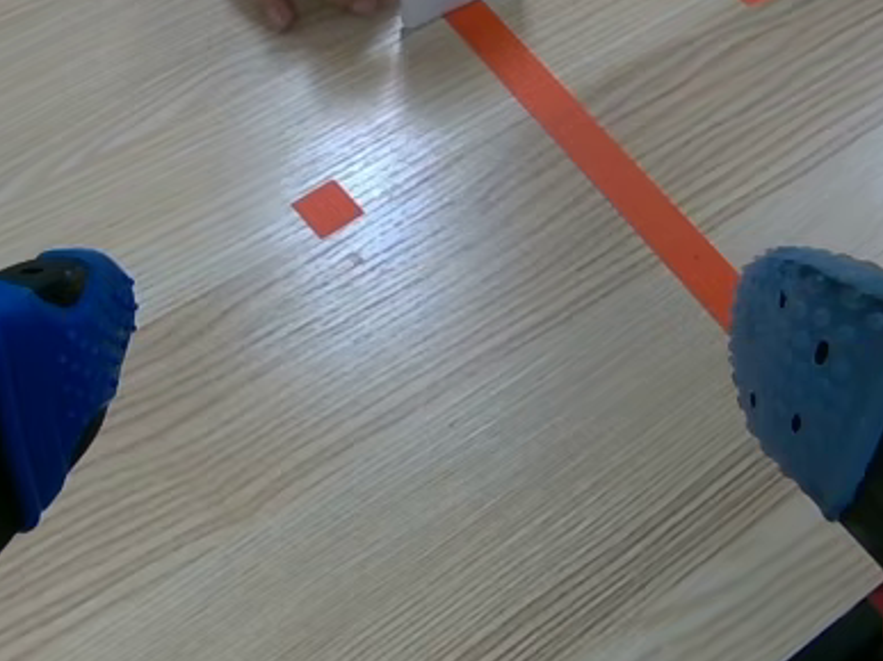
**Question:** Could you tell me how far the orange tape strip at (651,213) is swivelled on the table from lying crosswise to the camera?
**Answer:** Approximately 55 degrees

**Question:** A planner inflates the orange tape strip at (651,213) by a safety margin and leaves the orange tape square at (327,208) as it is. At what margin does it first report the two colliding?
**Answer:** Approximately 3.2 inches

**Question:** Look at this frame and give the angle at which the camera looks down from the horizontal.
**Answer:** Approximately 68 degrees

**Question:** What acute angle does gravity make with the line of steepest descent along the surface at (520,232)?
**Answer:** Approximately 90 degrees

